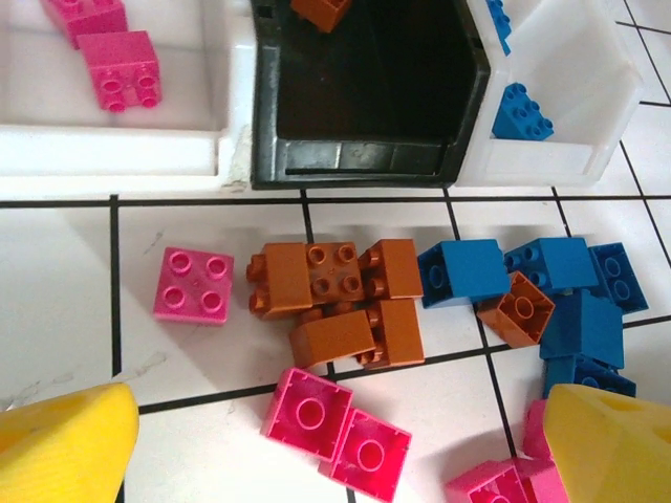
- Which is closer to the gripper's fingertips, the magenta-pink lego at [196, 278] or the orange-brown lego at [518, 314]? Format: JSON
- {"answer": "magenta-pink lego"}
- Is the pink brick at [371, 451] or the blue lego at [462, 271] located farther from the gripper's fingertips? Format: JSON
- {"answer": "blue lego"}
